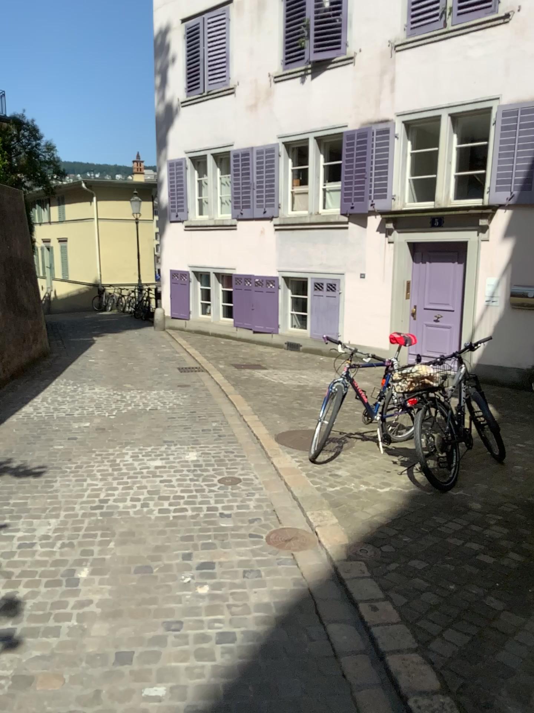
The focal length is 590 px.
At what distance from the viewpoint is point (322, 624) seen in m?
2.59

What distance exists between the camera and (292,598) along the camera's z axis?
9.12 ft

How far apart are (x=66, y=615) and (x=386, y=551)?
166cm

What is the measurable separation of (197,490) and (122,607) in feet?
4.87

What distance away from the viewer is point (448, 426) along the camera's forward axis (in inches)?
176

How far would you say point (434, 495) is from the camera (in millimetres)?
4074

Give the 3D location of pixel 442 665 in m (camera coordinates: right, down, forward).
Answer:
(0.67, 1.20, 2.28)

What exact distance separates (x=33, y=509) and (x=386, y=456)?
9.01ft

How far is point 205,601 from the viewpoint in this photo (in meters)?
2.73

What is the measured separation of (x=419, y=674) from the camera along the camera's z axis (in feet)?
7.30

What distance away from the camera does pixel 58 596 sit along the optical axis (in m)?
2.73

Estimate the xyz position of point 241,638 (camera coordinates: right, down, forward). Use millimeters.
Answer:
(-110, 1188, 2471)

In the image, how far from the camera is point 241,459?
15.7 feet

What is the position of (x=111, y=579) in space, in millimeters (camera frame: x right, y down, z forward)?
(-771, 1104, 2895)

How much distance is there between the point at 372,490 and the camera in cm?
414

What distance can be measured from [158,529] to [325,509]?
42.0 inches

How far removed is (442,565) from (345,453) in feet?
6.32
